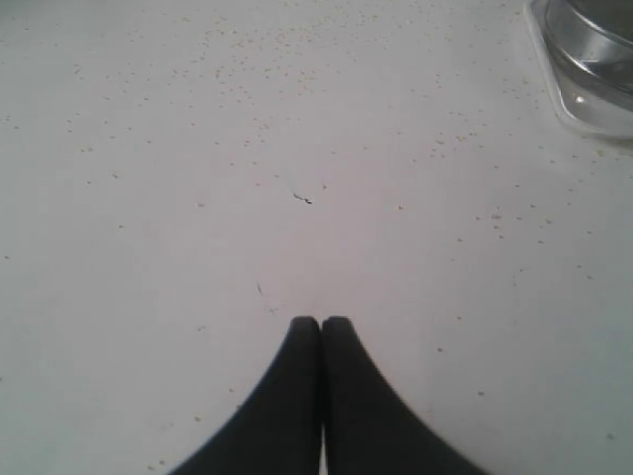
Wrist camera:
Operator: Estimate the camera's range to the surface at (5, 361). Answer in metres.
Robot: about 0.260 metres
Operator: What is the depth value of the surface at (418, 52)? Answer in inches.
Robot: about 16.7 inches
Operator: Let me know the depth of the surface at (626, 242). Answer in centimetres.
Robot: about 28.5 centimetres
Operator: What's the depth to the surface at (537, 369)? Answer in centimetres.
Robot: about 24.2 centimetres
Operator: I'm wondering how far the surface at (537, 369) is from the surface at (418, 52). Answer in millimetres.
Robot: about 277 millimetres
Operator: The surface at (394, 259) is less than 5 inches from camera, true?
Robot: no
